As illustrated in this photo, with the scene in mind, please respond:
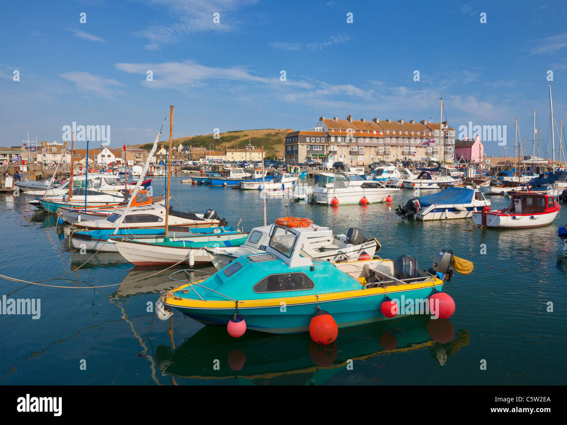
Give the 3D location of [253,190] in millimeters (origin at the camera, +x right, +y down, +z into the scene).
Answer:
(-4978, -3746, 59409)

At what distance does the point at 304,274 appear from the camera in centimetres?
1040

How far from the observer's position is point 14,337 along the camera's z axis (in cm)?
1075

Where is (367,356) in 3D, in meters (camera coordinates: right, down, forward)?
(2.31, 3.96, 9.76)

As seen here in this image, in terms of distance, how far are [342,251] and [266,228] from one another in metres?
3.14

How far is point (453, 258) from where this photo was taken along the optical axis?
12590mm

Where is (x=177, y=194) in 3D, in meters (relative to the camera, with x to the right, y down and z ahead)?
(-17.11, -2.97, 57.26)

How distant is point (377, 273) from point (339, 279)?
2.23m

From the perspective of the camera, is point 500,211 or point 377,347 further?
point 500,211

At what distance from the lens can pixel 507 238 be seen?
76.3 feet

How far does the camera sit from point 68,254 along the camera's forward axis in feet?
64.9

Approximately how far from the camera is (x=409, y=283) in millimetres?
11372

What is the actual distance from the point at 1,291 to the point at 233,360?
11102 millimetres

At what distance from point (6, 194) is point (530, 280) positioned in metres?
59.4

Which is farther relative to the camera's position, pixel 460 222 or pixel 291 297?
pixel 460 222

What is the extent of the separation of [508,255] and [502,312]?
27.3 ft

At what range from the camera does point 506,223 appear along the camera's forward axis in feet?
83.2

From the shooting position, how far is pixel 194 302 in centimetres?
994

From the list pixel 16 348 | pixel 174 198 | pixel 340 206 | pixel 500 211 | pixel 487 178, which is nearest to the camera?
pixel 16 348

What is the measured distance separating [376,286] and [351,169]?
54.7 metres

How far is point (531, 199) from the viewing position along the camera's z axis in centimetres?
2691
